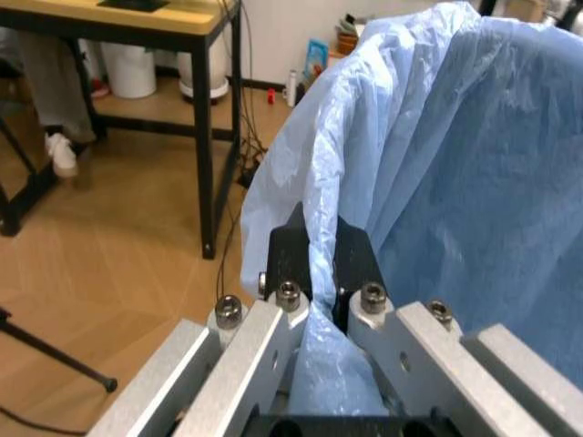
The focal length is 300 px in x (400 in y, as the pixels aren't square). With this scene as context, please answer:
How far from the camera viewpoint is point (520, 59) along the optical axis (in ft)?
0.519

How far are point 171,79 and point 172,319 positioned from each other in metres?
2.072

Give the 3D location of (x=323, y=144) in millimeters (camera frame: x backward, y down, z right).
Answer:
(-116, -23, 13)

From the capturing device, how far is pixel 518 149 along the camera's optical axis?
0.560 ft

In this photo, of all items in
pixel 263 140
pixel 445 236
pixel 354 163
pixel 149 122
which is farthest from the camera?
pixel 263 140

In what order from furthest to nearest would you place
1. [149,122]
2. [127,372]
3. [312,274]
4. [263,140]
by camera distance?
[263,140] → [149,122] → [127,372] → [312,274]

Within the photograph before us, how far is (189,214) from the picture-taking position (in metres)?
1.534

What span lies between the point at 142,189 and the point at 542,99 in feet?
5.763

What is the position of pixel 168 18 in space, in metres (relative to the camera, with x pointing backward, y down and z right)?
(-0.893, -0.462, -0.373)

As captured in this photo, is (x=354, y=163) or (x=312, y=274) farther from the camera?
(x=354, y=163)

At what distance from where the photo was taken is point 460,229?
0.194 metres

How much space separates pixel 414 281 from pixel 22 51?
5.886 feet

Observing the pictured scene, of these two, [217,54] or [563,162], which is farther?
[217,54]

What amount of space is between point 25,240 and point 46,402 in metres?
0.680

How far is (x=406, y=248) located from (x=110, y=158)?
6.535ft

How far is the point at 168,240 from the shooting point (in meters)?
1.397

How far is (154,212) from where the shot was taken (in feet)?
4.965

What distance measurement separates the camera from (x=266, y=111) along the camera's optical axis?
2.460m

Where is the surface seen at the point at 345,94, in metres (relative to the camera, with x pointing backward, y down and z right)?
(-0.128, -0.041, 0.024)

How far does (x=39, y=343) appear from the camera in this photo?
687 mm

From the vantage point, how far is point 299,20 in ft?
8.228

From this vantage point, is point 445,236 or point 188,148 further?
point 188,148

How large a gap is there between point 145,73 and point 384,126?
103.38 inches
